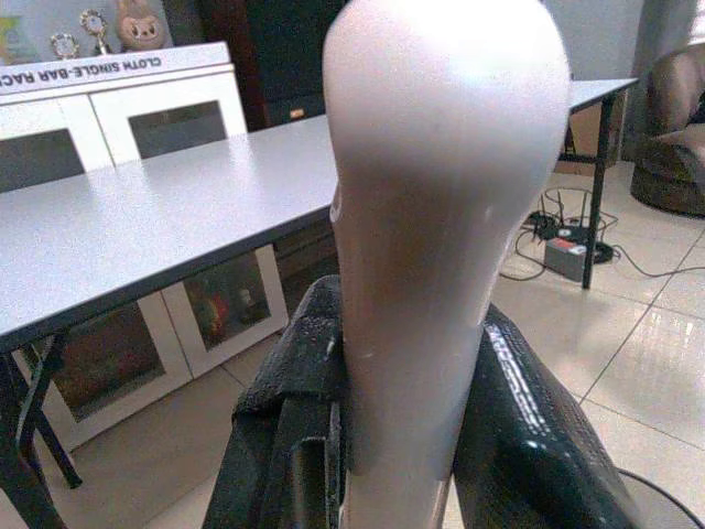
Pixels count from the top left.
Question: How far is the spot at (45, 308) from where the picture was taken? I need it in cm. A rough figure will do. Spell it out.
Answer: Forty-four centimetres.

Question: what depth is the spot at (96, 185) at
I need it in cm. A rough figure will do. Spell it out.
Answer: Eighty-seven centimetres.

Question: Does the spot at (31, 304) sit beyond the 20 centimetres mark from the camera? True or false?
Answer: True.

Question: how far is the spot at (31, 304) from the spot at (281, 224) in real life
I need it in cm. A rough figure will do. Spell it out.
Answer: Twenty-seven centimetres.

Question: Give me the range from the camera to the spot at (632, 320). I need it in cm. A rough figure will do. Spell it out.
Answer: One hundred twenty-four centimetres.

Question: Report the point-to-point distance between the spot at (51, 103) and the spot at (632, 320). I need it in cm. A rough figure will do. Spell it out.
Answer: One hundred fifty-two centimetres.

